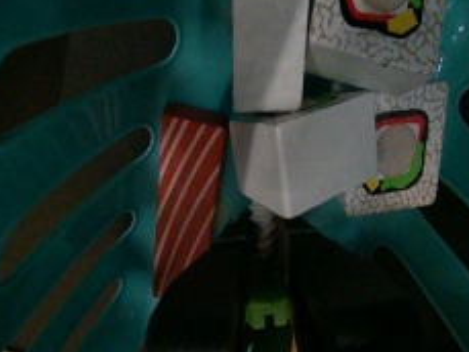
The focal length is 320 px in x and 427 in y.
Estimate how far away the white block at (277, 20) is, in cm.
9.8
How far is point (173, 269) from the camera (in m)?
0.15
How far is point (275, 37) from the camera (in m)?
0.10
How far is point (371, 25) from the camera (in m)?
0.10
